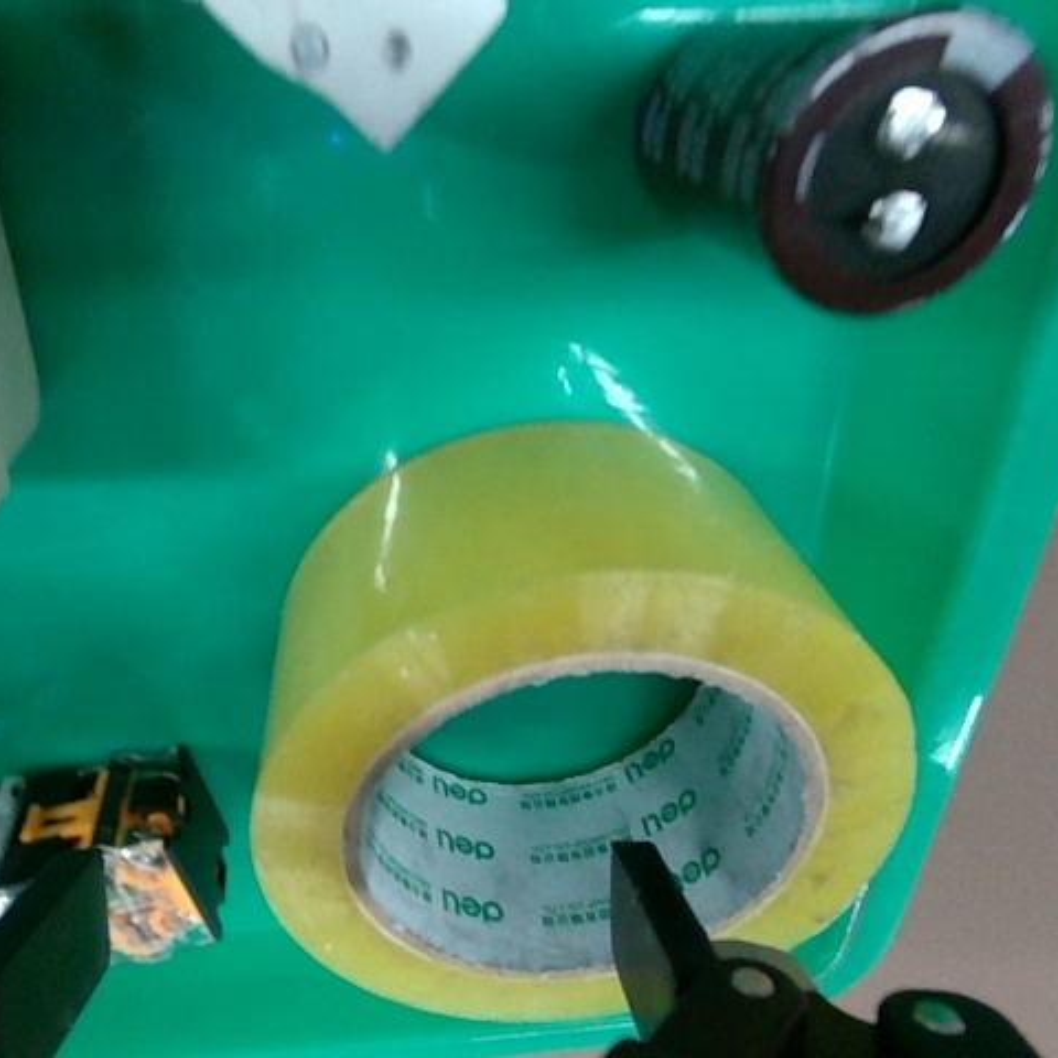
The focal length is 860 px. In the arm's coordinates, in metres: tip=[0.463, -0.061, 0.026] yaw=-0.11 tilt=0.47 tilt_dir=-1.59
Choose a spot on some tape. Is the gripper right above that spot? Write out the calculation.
Tape: at (530, 556)
Going straight down, the gripper lands at: (363, 861)
Offset right in the picture ~ 0.026 m
Offset up in the picture ~ 0.075 m
Picture right, in the arm's axes = (cos(yaw), sin(yaw)) = (cos(-0.11), sin(-0.11)) = (0.994, -0.110)
Picture up, in the arm's axes = (-sin(yaw), cos(yaw)) = (0.110, 0.994)
Move = offset right * picture right + offset up * picture up = 0.026 * (0.994, -0.110) + 0.075 * (0.110, 0.994) = (0.034, 0.072) m
Target = tip + move = (0.463, -0.061) + (0.034, 0.072) = (0.497, 0.011) m
Distance to move = sqrt(0.034**2 + 0.072**2) = 0.080 m
Lined up (within 0.02 m)? 0.080 >= 0.02, so no
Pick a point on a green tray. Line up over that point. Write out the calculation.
Green tray: at (270, 303)
Going straight down, the gripper lands at: (363, 861)
Offset right in the picture ~ -0.010 m
Offset up in the picture ~ 0.100 m
Picture right, in the arm's axes = (cos(yaw), sin(yaw)) = (cos(-0.11), sin(-0.11)) = (0.994, -0.110)
Picture up, in the arm's axes = (-sin(yaw), cos(yaw)) = (0.110, 0.994)
Move = offset right * picture right + offset up * picture up = -0.010 * (0.994, -0.110) + 0.100 * (0.110, 0.994) = (0.001, 0.101) m
Target = tip + move = (0.463, -0.061) + (0.001, 0.101) = (0.464, 0.040) m
Distance to move = sqrt(0.001**2 + 0.101**2) = 0.101 m
Lined up before the move (within 0.02 m)? 0.101 >= 0.02, so no
